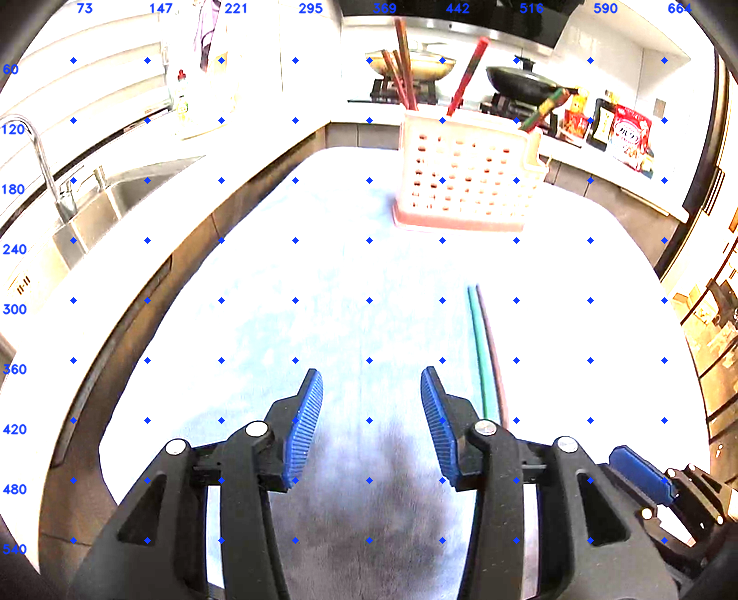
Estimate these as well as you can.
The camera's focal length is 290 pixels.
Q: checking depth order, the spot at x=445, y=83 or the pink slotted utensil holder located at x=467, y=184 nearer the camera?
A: pink slotted utensil holder located at x=467, y=184
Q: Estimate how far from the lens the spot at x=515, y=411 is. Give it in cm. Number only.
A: 19.1
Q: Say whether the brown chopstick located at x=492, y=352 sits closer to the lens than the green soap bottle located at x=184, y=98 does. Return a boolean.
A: True
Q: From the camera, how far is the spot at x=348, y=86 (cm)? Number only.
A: 104.2
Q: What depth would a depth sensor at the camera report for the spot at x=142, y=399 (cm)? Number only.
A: 17.9
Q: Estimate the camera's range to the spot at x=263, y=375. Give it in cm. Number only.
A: 20.8
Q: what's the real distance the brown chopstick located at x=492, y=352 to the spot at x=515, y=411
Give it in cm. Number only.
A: 5.7
